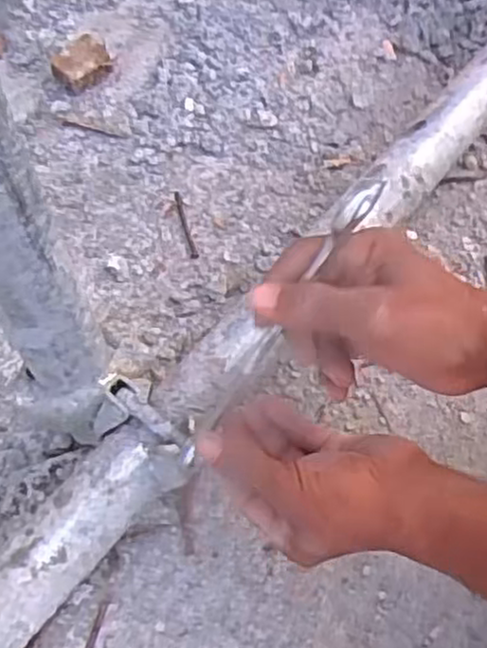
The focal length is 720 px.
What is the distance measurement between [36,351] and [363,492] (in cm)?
19.1

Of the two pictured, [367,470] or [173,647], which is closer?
[367,470]

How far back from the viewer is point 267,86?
71.8cm

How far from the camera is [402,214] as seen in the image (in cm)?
53.8

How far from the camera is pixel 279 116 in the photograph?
0.70 meters

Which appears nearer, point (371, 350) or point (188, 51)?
point (371, 350)

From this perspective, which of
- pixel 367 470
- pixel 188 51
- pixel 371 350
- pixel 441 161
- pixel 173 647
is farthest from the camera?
pixel 188 51

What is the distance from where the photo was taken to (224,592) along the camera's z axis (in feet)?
1.65

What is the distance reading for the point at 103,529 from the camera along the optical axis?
42.5cm

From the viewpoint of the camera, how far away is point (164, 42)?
0.75m

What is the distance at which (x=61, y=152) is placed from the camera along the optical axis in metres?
0.68

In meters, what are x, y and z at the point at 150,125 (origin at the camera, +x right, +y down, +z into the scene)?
(-0.088, -0.189, 0.692)

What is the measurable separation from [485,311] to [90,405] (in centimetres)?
24.8

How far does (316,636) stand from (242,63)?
53.5 centimetres

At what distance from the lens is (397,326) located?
328 mm

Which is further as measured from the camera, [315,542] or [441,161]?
[441,161]

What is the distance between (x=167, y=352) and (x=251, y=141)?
233 millimetres

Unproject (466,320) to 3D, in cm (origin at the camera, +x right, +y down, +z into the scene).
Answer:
(10.6, -0.2, 33.3)

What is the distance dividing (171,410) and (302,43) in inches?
18.60

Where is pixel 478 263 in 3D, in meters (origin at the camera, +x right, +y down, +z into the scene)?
(0.210, -0.054, 0.628)

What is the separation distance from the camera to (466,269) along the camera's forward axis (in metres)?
0.63

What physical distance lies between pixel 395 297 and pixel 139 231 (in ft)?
1.18

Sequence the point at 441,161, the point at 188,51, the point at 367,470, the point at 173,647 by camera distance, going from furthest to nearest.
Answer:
the point at 188,51
the point at 441,161
the point at 173,647
the point at 367,470
